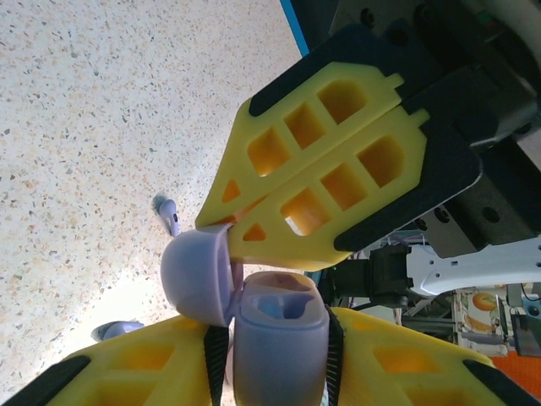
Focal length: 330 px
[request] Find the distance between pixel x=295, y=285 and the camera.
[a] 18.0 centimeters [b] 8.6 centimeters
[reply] [b] 8.6 centimeters
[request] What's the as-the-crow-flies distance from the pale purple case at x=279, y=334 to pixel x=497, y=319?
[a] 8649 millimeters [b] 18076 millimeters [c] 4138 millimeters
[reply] [c] 4138 millimeters
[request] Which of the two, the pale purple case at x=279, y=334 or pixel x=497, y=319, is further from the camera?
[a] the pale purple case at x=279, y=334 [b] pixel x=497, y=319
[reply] [b] pixel x=497, y=319
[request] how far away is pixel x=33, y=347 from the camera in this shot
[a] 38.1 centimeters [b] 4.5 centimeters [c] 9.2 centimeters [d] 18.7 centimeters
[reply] [d] 18.7 centimeters
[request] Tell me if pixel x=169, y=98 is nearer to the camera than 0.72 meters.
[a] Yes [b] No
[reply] [a] Yes
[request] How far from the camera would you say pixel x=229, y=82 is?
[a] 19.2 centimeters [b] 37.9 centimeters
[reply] [b] 37.9 centimeters
